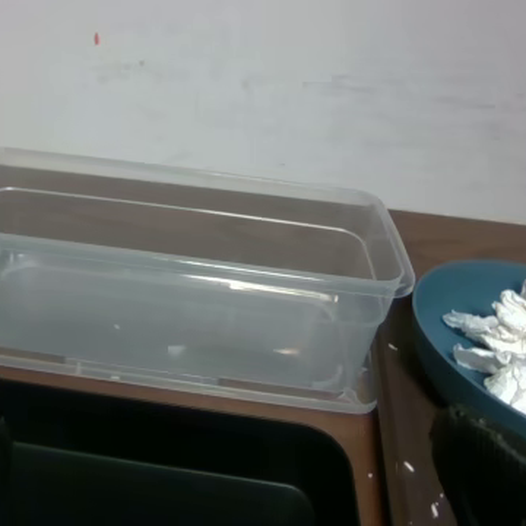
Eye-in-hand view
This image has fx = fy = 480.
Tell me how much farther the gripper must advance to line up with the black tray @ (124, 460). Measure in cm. 12.1 centimetres
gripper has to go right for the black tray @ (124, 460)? No
